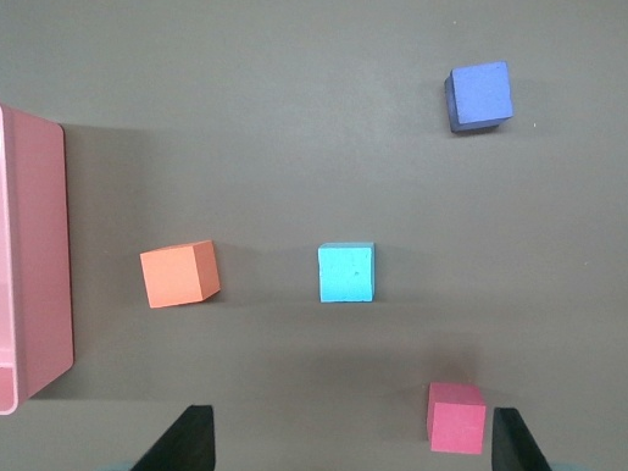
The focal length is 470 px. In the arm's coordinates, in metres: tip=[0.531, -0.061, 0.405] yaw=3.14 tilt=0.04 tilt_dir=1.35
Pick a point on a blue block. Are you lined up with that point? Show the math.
Blue block: at (477, 90)
Going straight down, the gripper lands at: (380, 248)
Gap right in the picture ≈ 0.109 m
Gap up in the picture ≈ 0.174 m
Picture right, in the arm's axes = (cos(yaw), sin(yaw)) = (cos(3.14), sin(3.14)) = (-1.000, 0.002)
Picture up, in the arm's axes = (-sin(yaw), cos(yaw)) = (-0.002, -1.000)
Move = gap right × picture right + gap up × picture up = 0.109 × (-1.000, 0.002) + 0.174 × (-0.002, -1.000) = (-0.109, -0.174) m
New position = tip + move = (0.531, -0.061) + (-0.109, -0.174) = (0.422, -0.235) m
Length of the move = √((-0.109)² + (-0.174)²) = 0.205 m
Lined up (within 0.02 m)? 0.205 ≥ 0.02, so no
